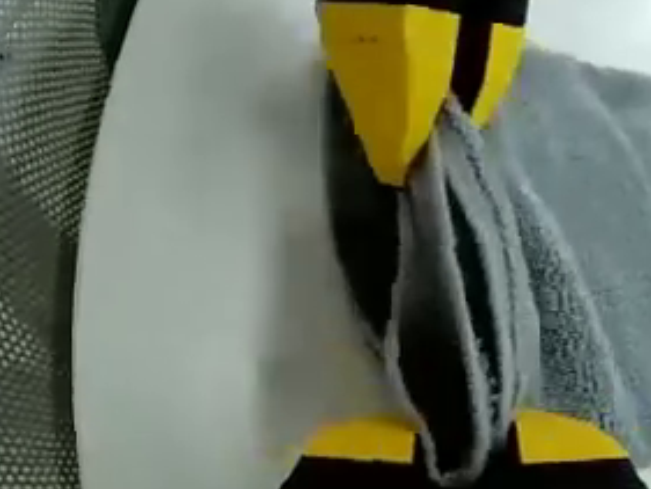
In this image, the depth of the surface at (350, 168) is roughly 168 mm.
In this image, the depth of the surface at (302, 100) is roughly 174 mm.
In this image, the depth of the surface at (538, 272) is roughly 148 mm.
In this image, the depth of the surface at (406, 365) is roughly 114 mm.
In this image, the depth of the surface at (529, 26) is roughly 226 mm.
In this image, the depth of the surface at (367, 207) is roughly 164 mm.
